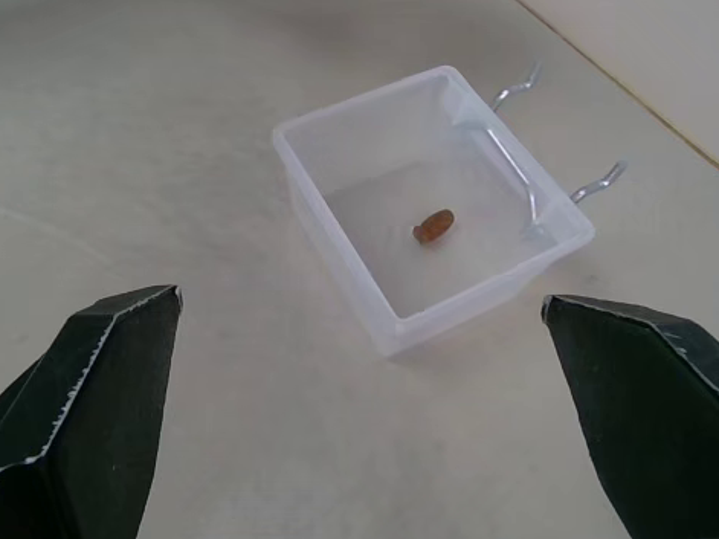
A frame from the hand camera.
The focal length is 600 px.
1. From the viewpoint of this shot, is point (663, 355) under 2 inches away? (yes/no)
No
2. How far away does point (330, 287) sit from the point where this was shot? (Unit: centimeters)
30.8
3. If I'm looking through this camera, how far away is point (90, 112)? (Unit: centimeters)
36.1
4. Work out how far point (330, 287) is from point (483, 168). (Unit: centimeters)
12.2
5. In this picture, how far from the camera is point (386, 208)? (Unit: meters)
0.341
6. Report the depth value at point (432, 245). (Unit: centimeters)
33.0
